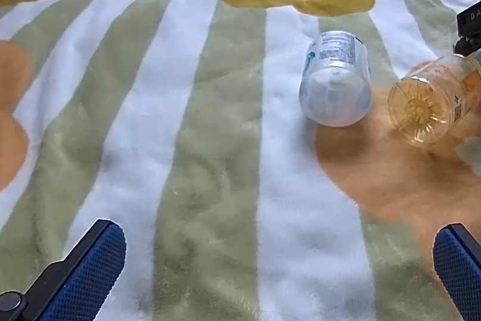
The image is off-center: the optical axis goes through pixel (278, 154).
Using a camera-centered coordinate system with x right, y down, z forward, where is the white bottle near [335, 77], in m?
(0.044, -0.035, 0.290)
